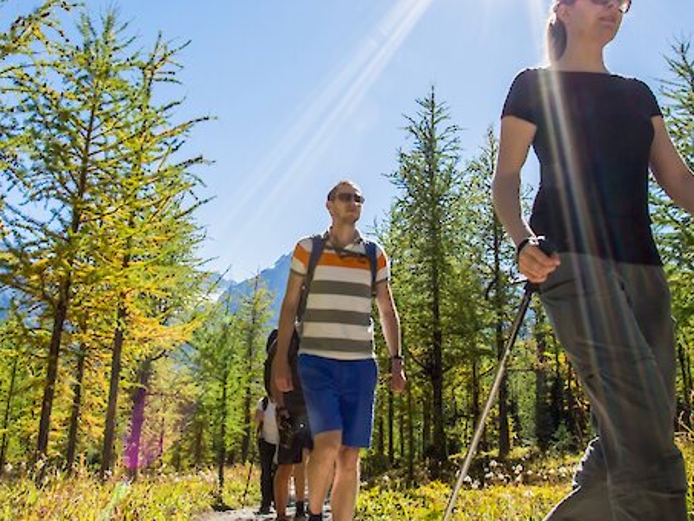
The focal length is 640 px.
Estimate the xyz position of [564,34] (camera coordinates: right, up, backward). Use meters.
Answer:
(0.93, 0.98, -2.70)

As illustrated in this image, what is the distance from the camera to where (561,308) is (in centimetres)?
234

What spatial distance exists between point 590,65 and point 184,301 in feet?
46.0

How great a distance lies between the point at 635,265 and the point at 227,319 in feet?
106

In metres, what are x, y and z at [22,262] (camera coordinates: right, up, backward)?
(-5.35, -0.02, -10.27)

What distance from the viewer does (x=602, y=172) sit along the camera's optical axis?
2391 millimetres

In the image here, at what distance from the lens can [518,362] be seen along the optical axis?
74.3ft

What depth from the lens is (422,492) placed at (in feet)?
35.1

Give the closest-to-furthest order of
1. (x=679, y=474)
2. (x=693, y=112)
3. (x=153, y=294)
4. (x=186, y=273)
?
(x=679, y=474) → (x=153, y=294) → (x=186, y=273) → (x=693, y=112)

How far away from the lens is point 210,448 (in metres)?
48.0

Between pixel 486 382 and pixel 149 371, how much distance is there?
48.2ft

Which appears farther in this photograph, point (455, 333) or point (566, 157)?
point (455, 333)

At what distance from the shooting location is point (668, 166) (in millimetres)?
2696

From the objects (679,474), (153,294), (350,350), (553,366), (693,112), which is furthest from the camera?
(553,366)

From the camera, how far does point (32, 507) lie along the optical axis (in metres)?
4.46

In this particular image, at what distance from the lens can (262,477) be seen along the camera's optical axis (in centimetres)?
946

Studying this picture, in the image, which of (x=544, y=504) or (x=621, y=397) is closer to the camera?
(x=621, y=397)

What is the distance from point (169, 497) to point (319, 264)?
487 cm

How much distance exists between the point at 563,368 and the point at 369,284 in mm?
33948

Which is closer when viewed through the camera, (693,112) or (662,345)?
(662,345)

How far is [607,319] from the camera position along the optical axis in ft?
7.24

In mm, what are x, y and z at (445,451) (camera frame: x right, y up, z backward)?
(2951, -5737, -20295)

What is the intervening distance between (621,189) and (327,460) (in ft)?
8.73
